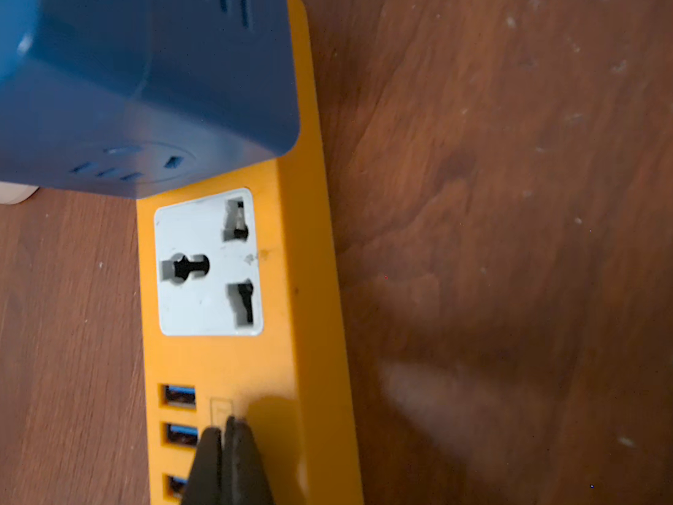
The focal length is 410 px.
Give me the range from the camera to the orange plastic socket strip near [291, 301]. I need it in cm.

9.3 centimeters

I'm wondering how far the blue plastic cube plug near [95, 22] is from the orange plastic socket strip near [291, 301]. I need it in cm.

6.4 centimeters

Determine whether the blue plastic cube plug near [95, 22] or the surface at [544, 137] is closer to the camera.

The blue plastic cube plug near [95, 22]

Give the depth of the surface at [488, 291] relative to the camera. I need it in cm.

10.8 centimeters

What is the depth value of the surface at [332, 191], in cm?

12.1 centimeters

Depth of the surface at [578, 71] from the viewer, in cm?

10.2 centimeters

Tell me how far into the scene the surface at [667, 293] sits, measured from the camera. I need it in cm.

9.8 centimeters

